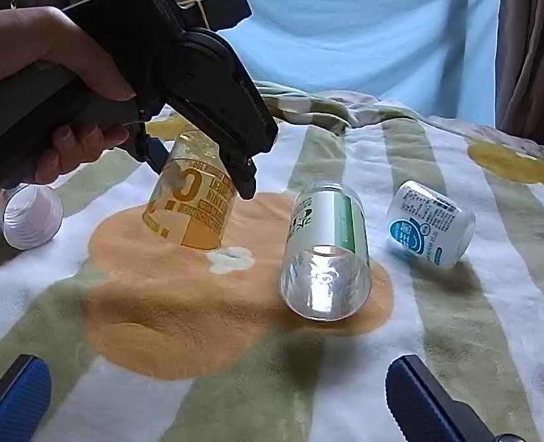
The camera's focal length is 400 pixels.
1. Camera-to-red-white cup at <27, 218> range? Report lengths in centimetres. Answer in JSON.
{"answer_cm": 31.3}
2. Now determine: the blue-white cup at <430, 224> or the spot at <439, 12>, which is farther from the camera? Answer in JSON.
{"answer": "spot at <439, 12>"}
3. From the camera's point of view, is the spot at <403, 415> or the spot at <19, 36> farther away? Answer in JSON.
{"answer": "spot at <19, 36>"}
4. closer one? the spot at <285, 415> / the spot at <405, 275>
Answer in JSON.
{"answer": "spot at <285, 415>"}
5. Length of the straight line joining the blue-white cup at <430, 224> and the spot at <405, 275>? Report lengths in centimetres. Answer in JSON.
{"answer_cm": 5.2}
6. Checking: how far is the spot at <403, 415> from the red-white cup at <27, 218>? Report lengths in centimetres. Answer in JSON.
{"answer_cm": 34.0}
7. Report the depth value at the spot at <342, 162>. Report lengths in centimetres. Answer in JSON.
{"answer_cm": 58.0}
